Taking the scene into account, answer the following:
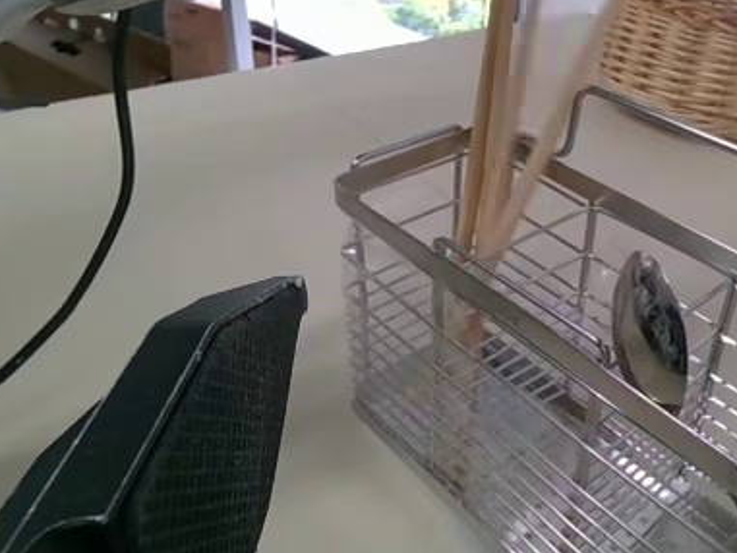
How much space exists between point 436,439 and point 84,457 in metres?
0.279

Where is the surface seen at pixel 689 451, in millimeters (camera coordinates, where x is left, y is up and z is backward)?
(-85, -47, -194)

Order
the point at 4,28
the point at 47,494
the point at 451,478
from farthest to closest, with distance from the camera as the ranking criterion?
the point at 451,478
the point at 4,28
the point at 47,494

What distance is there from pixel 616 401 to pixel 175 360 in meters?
0.164

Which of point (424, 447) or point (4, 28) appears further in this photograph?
point (424, 447)

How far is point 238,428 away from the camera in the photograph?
0.079 metres

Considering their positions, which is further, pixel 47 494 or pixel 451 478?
pixel 451 478

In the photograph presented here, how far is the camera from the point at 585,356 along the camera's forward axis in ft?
0.745

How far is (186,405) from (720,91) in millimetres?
677

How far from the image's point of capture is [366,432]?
0.384 meters

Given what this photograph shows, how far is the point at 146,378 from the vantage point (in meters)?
0.072

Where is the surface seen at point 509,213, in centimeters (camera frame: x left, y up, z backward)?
(-5.9, 2.6, -31.0)

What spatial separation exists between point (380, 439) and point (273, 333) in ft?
0.969

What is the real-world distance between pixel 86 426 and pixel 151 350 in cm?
1.1

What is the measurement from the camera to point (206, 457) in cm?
7.2

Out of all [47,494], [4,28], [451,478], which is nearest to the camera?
[47,494]

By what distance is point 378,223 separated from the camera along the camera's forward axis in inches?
10.83

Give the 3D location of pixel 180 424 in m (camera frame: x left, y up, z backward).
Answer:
(0.016, -0.013, -0.068)

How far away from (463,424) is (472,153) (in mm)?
111

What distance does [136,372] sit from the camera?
0.074 meters

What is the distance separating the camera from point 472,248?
12.23 inches

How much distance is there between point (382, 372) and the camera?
0.362 m
